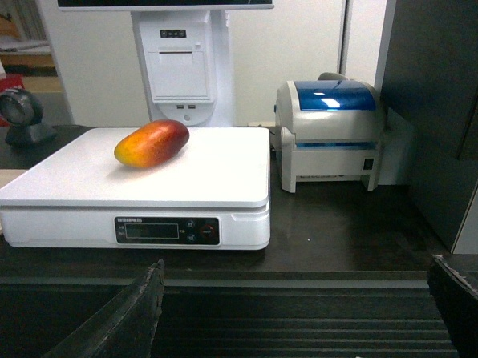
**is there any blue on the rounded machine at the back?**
Yes, it has a blue panel on its curved top.

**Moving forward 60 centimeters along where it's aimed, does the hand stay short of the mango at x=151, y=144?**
No.

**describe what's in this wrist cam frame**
A red and orange mango-like fruit sits on a white flat-topped unit with a small dark display on its front. Behind it are a white boxy device and a rounded white machine with a blue panel, all on a dark surface. Dark gripper fingers show at the bottom corners.

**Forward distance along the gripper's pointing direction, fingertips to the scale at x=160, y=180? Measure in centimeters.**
About 31.1 centimeters.

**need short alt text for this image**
A reddish fruit resting on a white scale, seen between dark gripper fingers.

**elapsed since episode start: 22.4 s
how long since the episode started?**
22.4 s

